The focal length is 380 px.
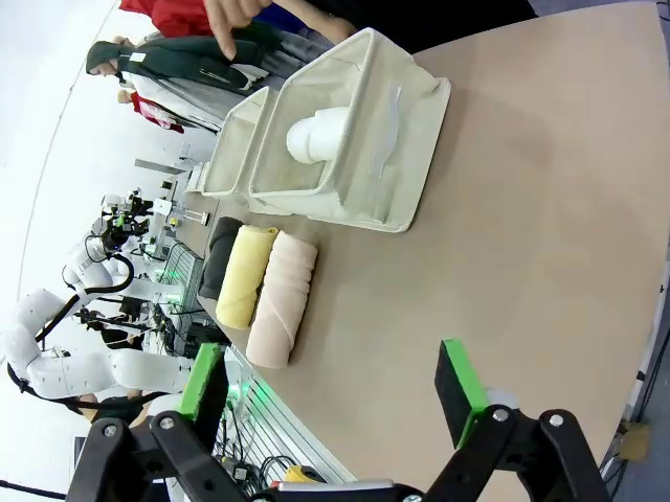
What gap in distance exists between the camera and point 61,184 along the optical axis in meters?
4.25

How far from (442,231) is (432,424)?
210mm

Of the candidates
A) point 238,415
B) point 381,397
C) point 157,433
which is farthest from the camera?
point 238,415

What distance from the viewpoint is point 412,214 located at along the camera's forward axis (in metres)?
0.45

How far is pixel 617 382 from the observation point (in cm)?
22.3

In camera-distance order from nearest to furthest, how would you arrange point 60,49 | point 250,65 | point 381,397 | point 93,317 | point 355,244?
point 381,397, point 355,244, point 250,65, point 93,317, point 60,49

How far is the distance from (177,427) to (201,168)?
264.2cm

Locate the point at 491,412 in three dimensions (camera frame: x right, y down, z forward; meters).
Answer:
(0.044, 0.043, 0.094)

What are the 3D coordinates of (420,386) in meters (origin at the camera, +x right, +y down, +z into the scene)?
(0.092, 0.138, 0.387)

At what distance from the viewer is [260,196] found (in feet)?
1.83

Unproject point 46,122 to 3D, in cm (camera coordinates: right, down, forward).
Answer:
(-407.3, -191.5, 397.0)

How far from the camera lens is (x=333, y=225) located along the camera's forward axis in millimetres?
606

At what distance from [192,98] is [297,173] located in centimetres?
170.9

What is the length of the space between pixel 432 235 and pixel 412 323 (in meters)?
0.10

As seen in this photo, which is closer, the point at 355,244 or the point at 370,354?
the point at 370,354

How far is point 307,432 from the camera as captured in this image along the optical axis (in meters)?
0.78

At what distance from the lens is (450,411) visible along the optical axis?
0.12 metres

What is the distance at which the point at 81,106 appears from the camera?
425.5 cm

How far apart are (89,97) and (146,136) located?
110.5 centimetres

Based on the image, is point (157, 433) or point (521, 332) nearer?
point (157, 433)

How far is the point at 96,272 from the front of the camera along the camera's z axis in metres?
1.05

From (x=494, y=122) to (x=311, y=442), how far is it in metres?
0.71
